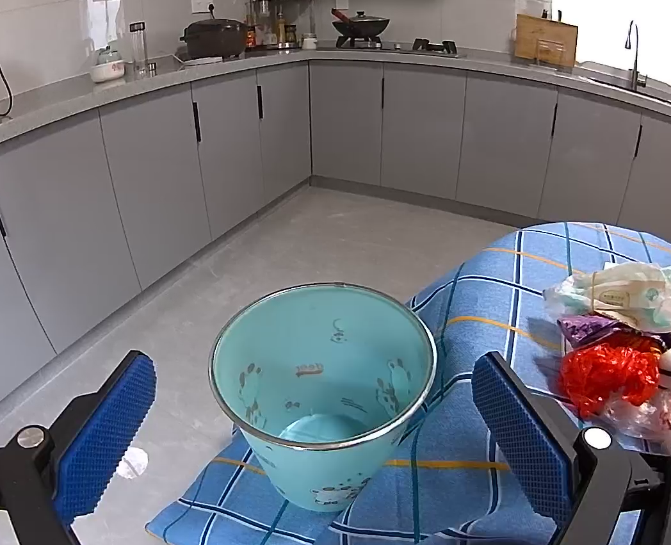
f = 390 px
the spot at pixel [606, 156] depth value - 1.450 metres
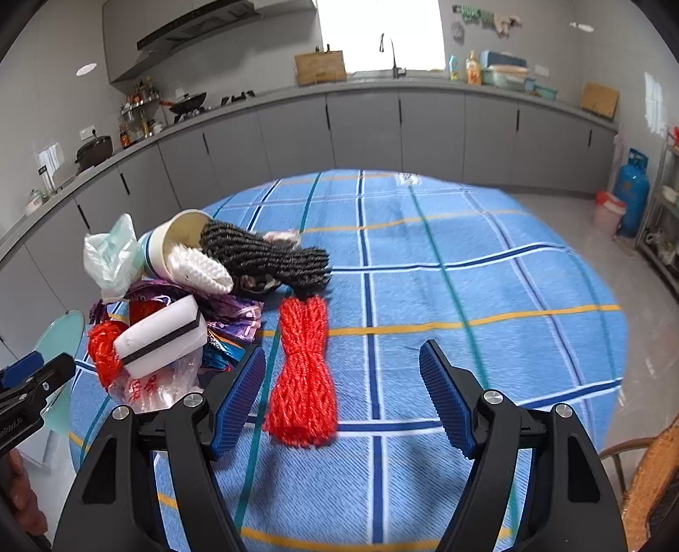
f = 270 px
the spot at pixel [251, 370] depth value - 0.098 metres
